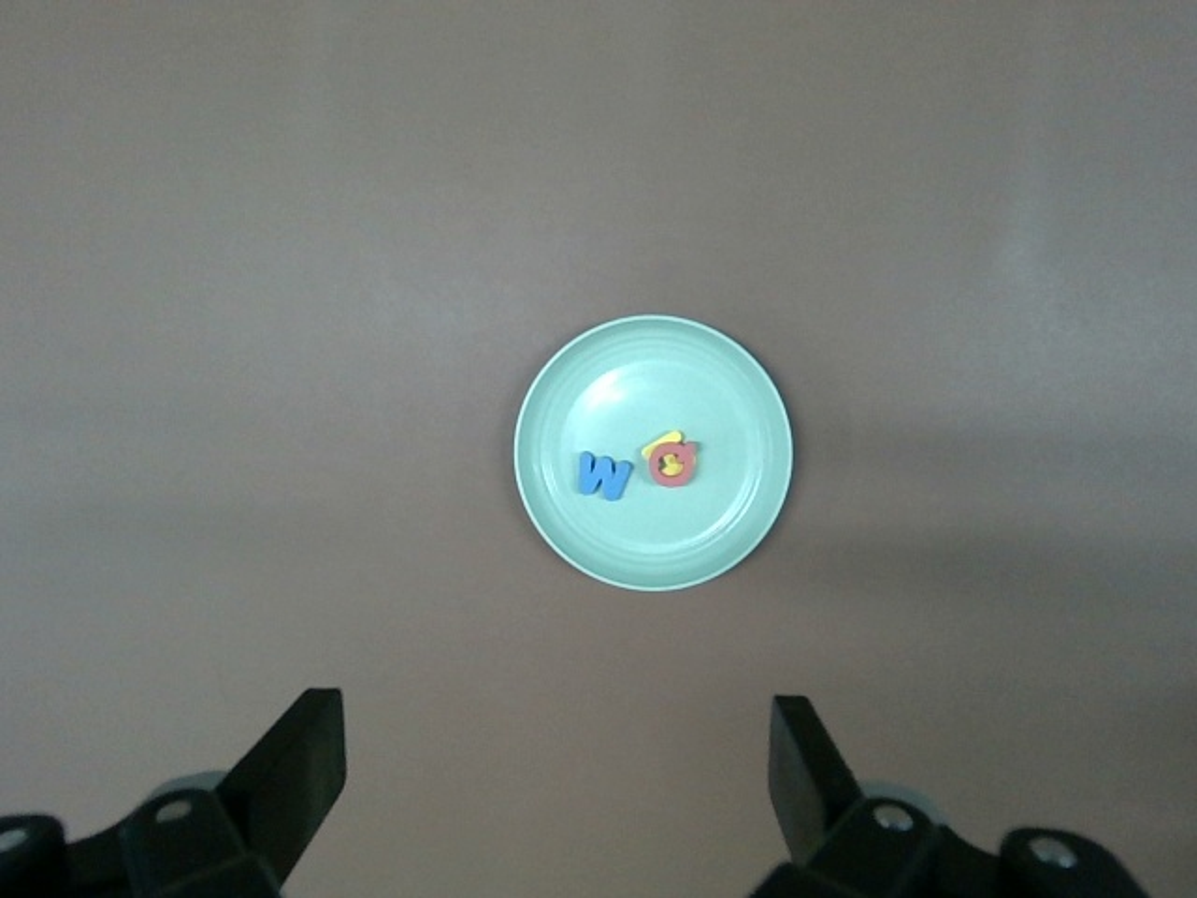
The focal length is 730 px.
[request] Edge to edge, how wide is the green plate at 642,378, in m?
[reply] 0.200 m
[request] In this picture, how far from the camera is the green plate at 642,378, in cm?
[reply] 53.9 cm
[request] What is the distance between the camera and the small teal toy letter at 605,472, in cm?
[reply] 54.3 cm
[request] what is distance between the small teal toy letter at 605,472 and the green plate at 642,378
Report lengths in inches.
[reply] 2.9 in
